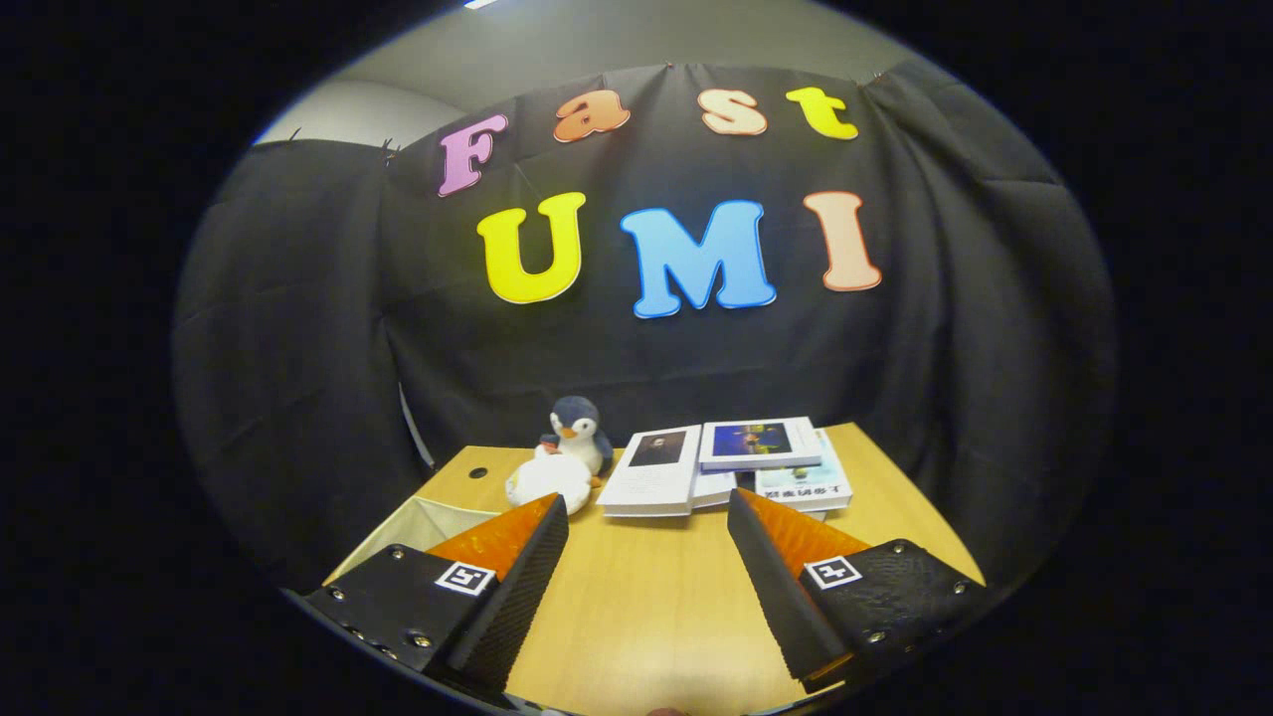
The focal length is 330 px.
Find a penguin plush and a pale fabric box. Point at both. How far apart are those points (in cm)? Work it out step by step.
Penguin plush: at (581, 441), depth ≈ 66.2 cm
Pale fabric box: at (426, 520), depth ≈ 39.0 cm
Offset in the image plane ≈ 25.1 cm
Depth offset = 66.2 − 39.0 = 27.2 cm
Distance = √(offset in the image plane² + depth offset²) = √(25.1² + 27.2²) = 37.0 cm
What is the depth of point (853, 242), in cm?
63.2
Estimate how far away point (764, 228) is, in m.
0.669
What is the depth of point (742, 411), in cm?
83.8
